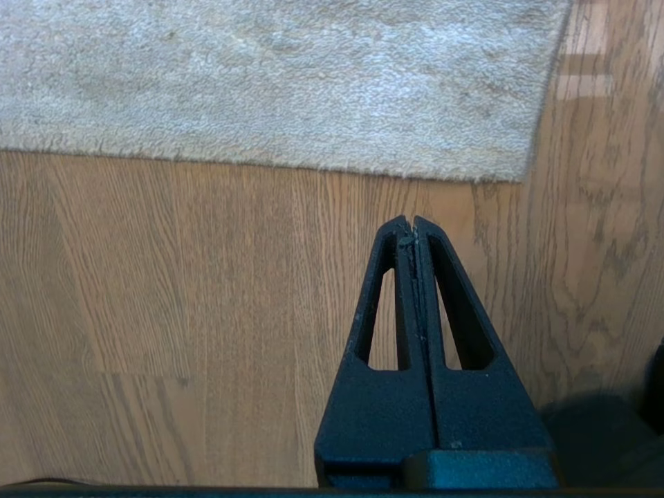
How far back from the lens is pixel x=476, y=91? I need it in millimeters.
389 mm
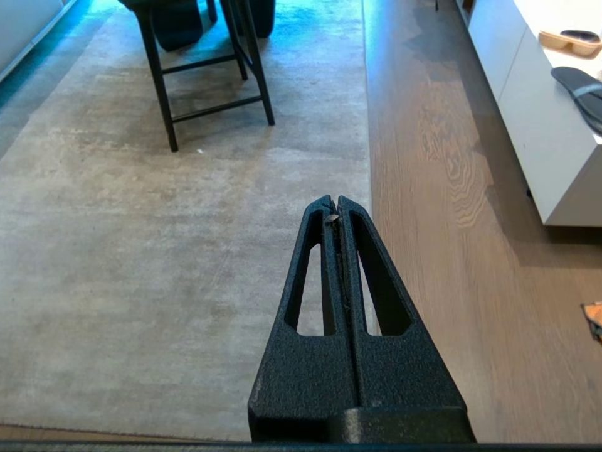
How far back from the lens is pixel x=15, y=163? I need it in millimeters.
1579 mm
